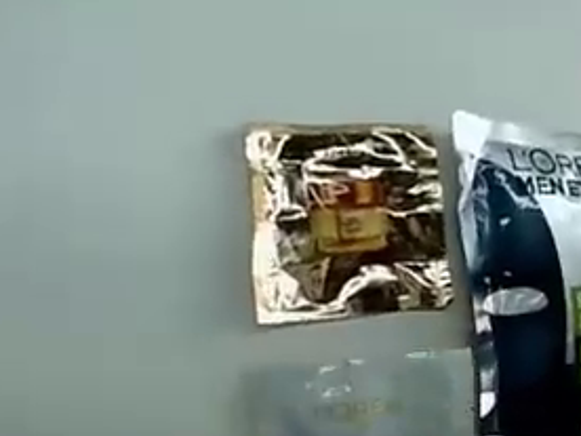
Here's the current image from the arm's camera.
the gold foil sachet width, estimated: 61 millimetres
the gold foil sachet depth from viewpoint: 138 millimetres
